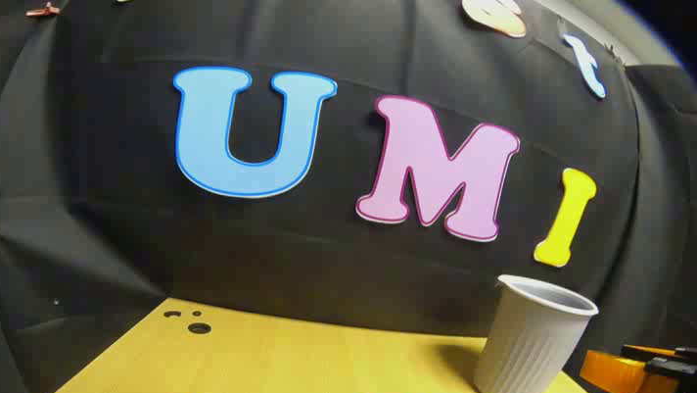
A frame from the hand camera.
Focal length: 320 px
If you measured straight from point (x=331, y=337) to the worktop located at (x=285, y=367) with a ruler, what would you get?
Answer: Around 19.6 cm
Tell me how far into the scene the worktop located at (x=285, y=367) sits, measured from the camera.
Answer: Around 52.3 cm
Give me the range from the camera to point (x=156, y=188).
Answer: Around 65.5 cm
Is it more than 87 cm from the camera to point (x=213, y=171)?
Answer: No
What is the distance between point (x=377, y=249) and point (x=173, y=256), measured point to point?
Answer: Around 51.8 cm
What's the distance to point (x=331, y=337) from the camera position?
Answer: Around 70.1 cm
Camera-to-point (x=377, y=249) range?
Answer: Around 73.2 cm
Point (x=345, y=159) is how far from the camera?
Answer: Around 69.0 cm
